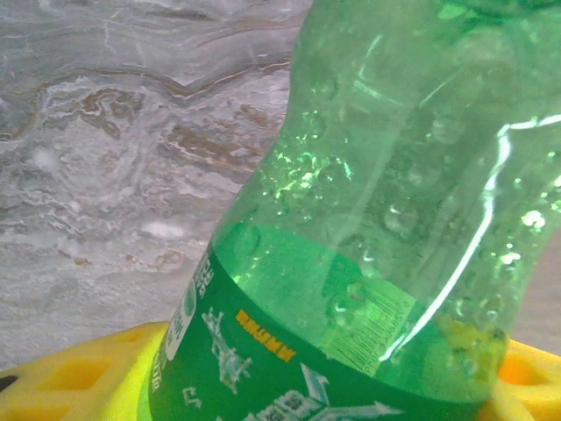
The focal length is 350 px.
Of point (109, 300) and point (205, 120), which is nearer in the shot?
point (109, 300)

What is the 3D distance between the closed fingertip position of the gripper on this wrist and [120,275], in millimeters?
216

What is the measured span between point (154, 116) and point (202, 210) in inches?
3.83

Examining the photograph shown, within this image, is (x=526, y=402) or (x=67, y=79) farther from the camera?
(x=67, y=79)

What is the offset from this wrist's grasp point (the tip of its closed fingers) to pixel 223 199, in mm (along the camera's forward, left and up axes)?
(209, 55, 45)

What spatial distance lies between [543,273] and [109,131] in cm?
45.3

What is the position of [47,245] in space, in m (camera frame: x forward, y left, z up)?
(0.259, 0.180, -0.026)

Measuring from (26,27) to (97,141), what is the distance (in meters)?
0.127

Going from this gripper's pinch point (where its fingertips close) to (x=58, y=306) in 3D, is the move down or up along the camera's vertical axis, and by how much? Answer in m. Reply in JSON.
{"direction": "down", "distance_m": 0.035}

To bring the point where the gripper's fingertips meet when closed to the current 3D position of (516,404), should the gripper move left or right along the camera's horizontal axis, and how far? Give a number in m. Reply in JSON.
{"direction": "right", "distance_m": 0.035}

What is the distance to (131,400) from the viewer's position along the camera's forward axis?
69 mm

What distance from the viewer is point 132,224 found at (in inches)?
10.95

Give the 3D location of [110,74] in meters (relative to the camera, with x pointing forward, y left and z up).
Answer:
(0.310, 0.158, 0.124)

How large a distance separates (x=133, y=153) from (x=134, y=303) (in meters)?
0.125

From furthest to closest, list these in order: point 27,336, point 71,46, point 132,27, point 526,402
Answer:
point 132,27, point 71,46, point 27,336, point 526,402

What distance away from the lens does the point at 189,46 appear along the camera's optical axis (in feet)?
1.108

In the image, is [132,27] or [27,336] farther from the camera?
[132,27]

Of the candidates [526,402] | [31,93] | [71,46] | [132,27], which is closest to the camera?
[526,402]

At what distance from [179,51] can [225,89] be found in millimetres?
59

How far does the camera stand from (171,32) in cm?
33.7

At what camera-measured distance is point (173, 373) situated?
0.207 ft

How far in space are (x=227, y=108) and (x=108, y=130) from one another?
0.351 ft

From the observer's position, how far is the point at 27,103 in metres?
0.285

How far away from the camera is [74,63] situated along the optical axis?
11.99 inches

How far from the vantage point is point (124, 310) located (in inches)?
10.20

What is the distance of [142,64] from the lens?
0.320 metres

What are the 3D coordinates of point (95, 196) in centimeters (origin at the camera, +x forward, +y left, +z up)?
(27.7, 15.4, 1.1)
